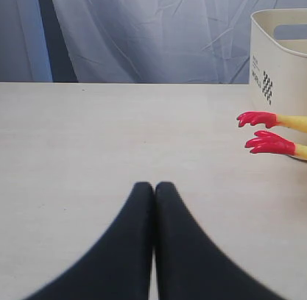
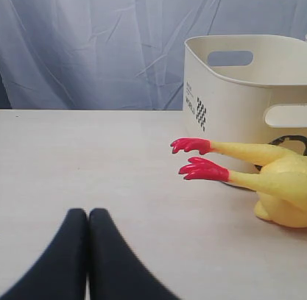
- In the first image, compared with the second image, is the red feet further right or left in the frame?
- Right
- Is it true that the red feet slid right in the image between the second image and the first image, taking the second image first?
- Yes
